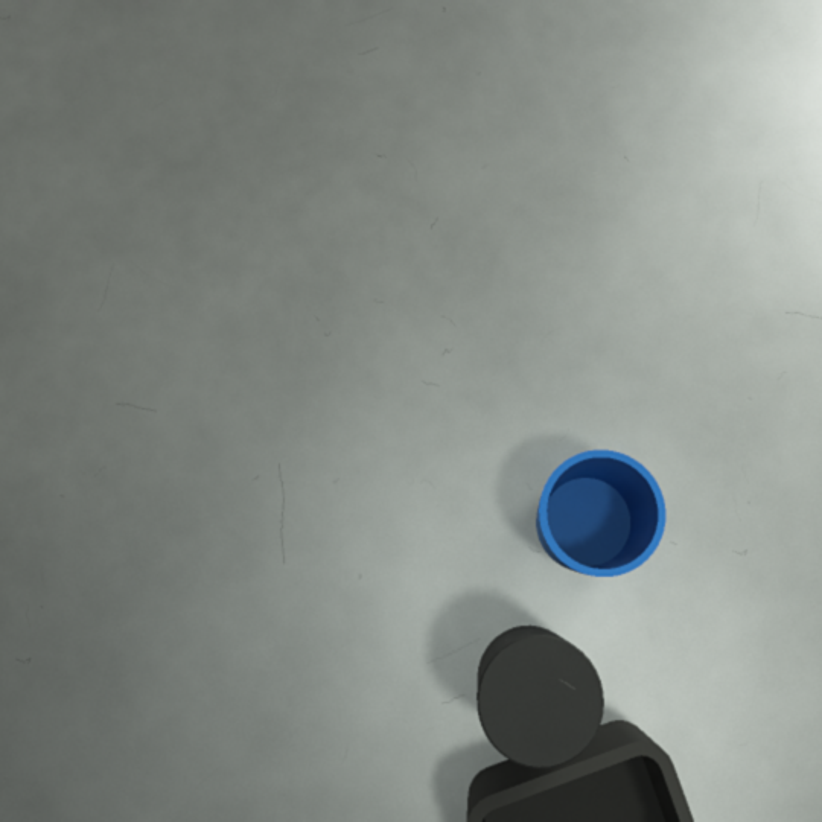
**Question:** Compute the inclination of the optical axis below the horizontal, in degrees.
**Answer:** About 77°

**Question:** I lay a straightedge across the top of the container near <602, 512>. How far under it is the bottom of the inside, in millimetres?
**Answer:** About 45 millimetres

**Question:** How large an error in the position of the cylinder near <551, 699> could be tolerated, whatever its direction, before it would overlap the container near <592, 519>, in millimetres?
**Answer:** About 23 millimetres

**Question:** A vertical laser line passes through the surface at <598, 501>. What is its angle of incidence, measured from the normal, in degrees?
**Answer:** About 0°

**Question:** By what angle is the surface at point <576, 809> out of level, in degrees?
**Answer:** About 0°

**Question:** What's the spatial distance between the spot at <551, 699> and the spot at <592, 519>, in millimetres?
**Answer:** About 90 millimetres

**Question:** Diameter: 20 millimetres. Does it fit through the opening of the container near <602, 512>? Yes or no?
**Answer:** Yes

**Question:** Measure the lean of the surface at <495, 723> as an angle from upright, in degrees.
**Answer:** About 90°

